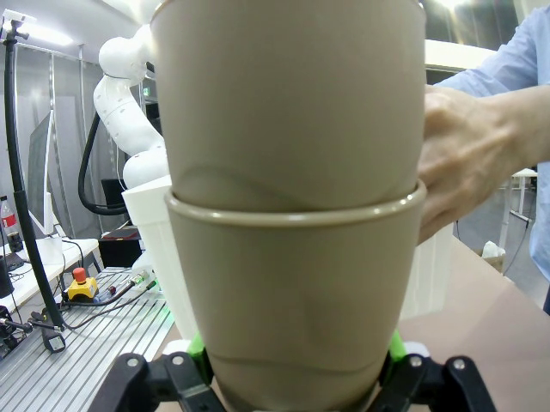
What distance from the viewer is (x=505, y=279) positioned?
18.35 inches

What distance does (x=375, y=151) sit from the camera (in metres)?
0.06

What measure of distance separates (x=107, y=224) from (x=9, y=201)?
6.006 ft

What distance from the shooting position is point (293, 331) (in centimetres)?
7.4

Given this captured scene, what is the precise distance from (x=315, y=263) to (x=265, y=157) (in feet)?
0.08

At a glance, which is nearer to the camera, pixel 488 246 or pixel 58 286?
pixel 58 286

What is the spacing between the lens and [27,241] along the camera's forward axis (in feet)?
1.43

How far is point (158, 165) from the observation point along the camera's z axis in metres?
0.71

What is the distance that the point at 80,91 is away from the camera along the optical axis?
335.8 centimetres

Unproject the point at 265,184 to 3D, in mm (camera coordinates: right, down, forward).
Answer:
(-2, -7, 62)

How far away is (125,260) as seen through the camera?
6.248ft

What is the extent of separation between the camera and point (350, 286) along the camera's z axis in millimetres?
70

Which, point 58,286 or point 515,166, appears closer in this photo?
point 515,166

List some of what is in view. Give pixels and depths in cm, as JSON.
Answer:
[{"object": "cups", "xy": [292, 172], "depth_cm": 6.1}]

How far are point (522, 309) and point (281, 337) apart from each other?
0.51 m

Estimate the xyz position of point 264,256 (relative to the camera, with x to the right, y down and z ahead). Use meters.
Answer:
(-0.002, 0.009, 0.066)

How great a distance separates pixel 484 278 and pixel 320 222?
0.59 meters

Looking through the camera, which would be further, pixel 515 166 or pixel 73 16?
pixel 73 16
